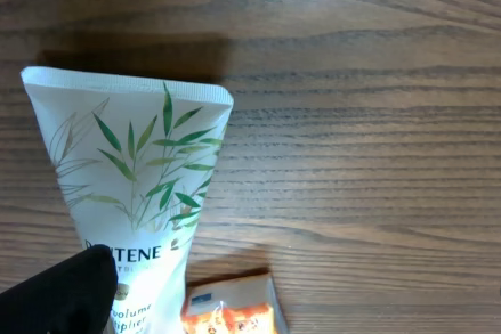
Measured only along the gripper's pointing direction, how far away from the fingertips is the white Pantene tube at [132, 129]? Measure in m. 0.057 meters.
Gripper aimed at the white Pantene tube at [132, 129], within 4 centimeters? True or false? False.
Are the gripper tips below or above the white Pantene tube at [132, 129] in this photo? Below.
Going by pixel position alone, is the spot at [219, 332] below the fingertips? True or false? True.
